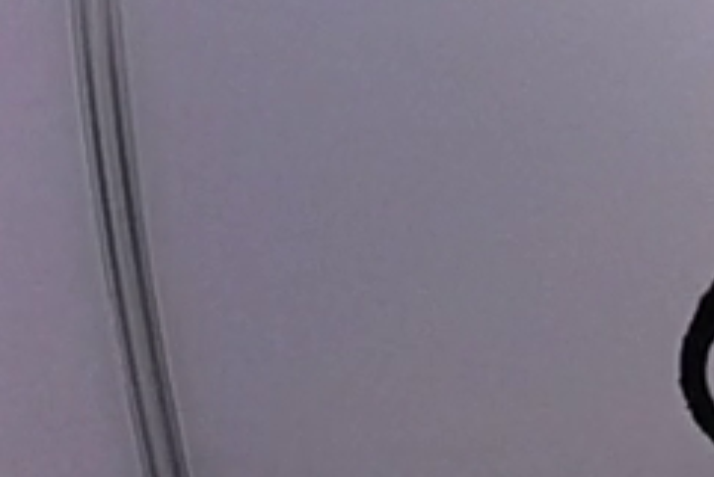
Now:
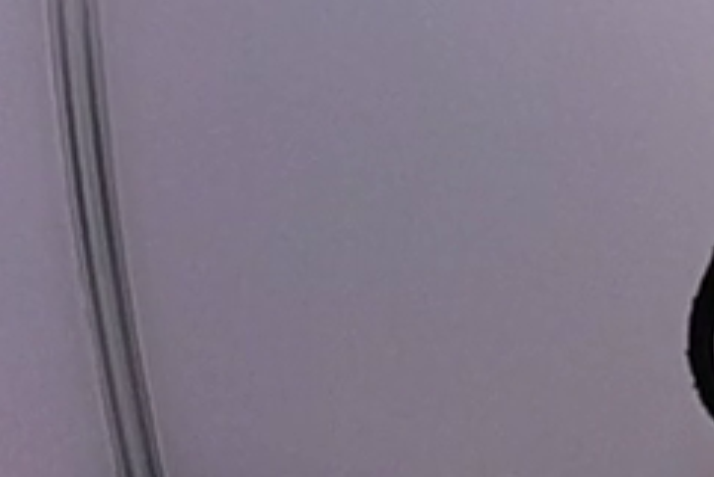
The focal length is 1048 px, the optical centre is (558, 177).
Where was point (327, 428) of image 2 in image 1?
[349, 439]
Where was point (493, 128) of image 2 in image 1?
[509, 147]
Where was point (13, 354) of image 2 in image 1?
[41, 367]
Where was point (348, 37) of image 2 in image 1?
[366, 57]
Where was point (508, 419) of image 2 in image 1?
[525, 431]
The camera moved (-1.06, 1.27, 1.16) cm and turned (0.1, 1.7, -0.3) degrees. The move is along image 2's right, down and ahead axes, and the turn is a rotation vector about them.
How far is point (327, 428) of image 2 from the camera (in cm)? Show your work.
Match in image 1: (349, 439)
Lens distortion: too large to triangulate
Depth ≈ 78.6 cm
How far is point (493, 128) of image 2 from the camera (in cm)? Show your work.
Match in image 1: (509, 147)
Lens distortion: small
With the camera's turn undone = (509, 147) rotated by (-0.1, -1.7, 0.3) degrees = (478, 148)
Parallax in y = 148 − 128 = 20 px
Pixels from centre = 148 − 177 = -29 px
Depth = (focal length × move down − pixels from centre × move ahead) / parallax = (1048 × 1.27 − (-29) × 1.16) / 20 = (1330.96 − (-33.64)) / 20 = 1364.6 / 20 = 68.2 cm
